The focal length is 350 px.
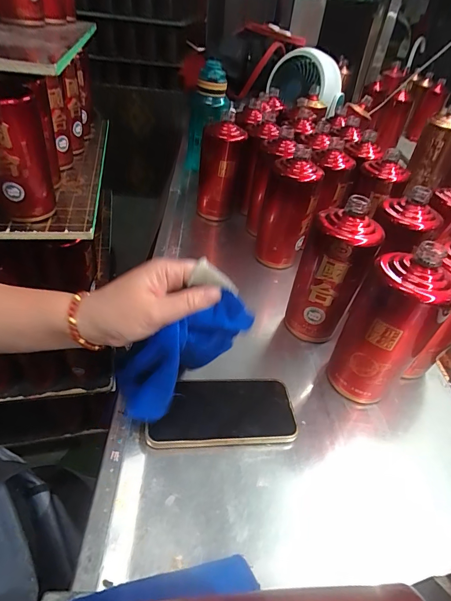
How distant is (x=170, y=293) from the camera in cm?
31.2

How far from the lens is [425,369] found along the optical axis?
451mm

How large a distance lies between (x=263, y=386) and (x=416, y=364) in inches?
7.73

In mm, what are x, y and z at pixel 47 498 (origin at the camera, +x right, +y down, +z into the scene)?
(-183, 205, 359)

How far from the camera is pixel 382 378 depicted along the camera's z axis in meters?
0.388

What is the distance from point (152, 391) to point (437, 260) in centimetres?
29.0

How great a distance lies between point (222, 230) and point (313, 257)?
33.8 centimetres

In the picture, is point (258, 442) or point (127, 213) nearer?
point (258, 442)

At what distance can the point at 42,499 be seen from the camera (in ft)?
1.172

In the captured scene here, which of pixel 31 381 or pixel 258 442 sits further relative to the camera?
pixel 31 381

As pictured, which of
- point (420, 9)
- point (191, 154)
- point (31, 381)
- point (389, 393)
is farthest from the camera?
point (420, 9)

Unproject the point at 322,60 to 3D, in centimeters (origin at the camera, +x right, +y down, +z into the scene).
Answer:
(22.6, -56.1, 82.5)

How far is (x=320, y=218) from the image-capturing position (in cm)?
41.8

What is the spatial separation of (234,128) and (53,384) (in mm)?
655

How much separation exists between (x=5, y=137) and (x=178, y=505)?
1.507 ft

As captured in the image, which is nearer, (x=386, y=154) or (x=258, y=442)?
(x=258, y=442)

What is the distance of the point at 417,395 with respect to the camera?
1.473ft

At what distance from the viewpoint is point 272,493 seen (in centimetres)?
33.0

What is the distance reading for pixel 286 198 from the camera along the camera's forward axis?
0.571 meters

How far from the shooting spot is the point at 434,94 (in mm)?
1052

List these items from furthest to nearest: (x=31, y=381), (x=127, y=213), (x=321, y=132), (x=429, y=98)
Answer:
1. (x=127, y=213)
2. (x=429, y=98)
3. (x=31, y=381)
4. (x=321, y=132)

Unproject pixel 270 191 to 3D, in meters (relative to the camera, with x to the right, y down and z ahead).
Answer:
(0.078, -0.189, 0.610)

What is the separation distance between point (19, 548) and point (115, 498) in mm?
90
